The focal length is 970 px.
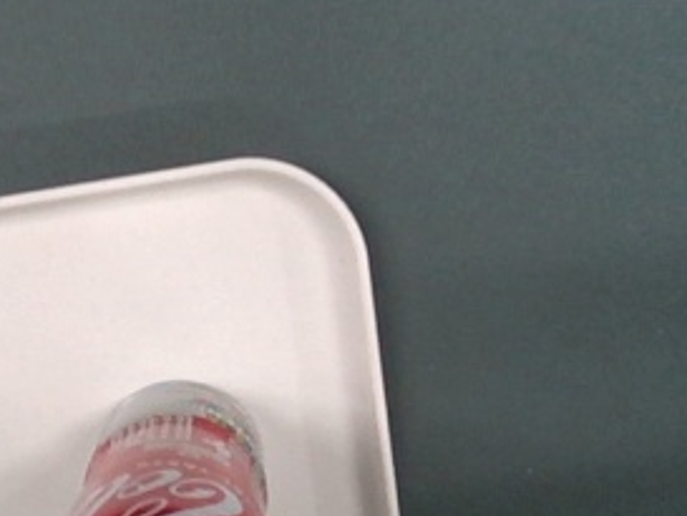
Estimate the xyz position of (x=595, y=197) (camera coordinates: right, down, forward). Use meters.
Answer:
(0.074, -0.017, 0.312)

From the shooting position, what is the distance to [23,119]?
283 millimetres

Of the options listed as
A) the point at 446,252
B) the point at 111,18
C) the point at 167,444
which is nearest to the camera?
the point at 167,444

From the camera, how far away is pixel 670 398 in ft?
1.06

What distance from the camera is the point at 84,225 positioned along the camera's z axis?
28.7 cm

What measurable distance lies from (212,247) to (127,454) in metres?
0.08

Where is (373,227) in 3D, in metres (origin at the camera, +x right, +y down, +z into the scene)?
(0.008, -0.009, 0.303)

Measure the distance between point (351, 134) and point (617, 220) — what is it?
0.09 metres

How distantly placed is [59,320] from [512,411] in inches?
5.71

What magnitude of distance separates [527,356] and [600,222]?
46 millimetres

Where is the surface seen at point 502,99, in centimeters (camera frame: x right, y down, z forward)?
(4.5, -4.6, 30.5)

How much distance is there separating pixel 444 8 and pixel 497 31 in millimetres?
17

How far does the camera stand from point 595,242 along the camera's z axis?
12.35 inches

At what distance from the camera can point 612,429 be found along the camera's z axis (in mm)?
322

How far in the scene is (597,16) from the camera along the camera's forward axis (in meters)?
0.31

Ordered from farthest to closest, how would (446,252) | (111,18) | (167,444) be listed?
(446,252)
(111,18)
(167,444)

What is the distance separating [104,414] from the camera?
0.962 feet

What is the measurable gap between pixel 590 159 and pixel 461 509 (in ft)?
0.38

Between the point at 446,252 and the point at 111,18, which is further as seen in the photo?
the point at 446,252

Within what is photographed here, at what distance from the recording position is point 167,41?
28.8 centimetres

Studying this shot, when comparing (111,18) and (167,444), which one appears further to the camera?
(111,18)

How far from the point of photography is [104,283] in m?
0.29
